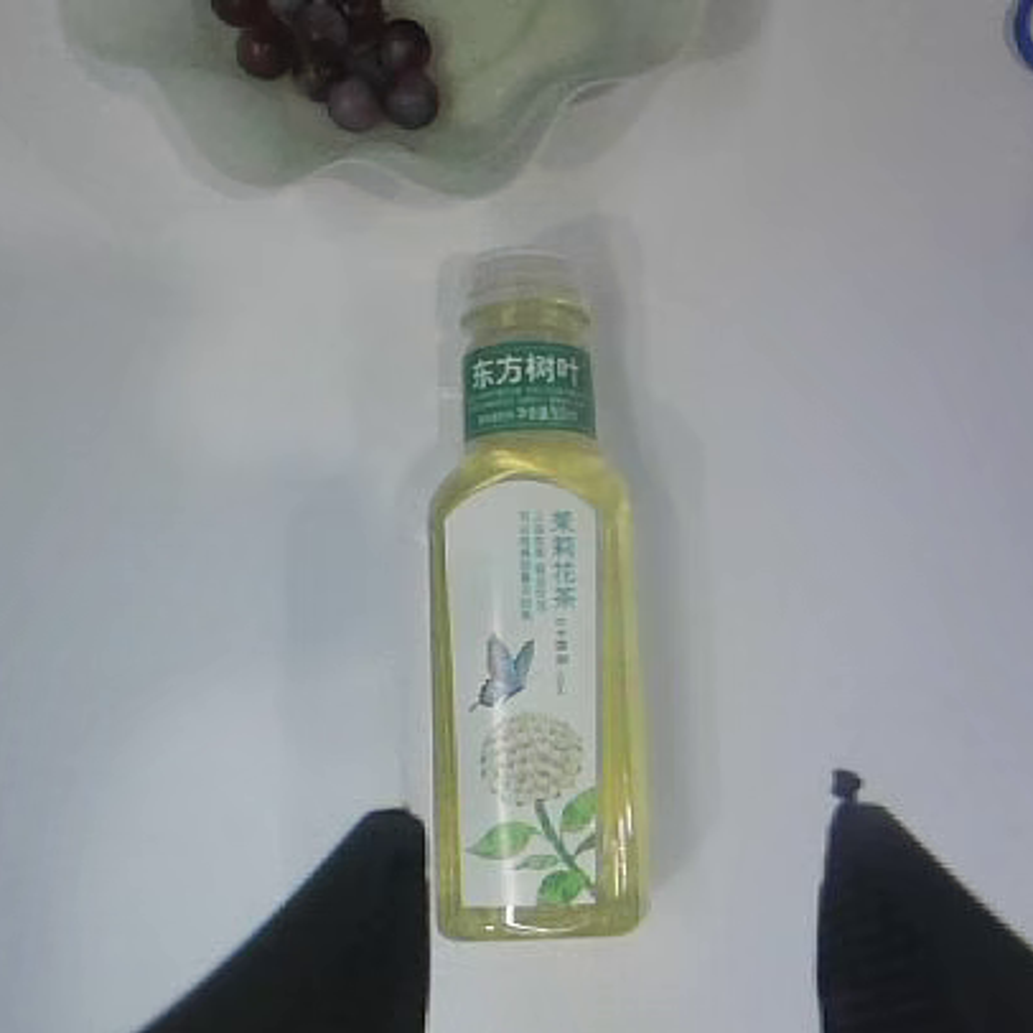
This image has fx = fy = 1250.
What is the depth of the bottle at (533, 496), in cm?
36.9
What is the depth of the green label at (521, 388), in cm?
37.9
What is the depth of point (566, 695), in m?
0.351
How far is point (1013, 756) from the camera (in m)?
0.400
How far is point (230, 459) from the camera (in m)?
0.431
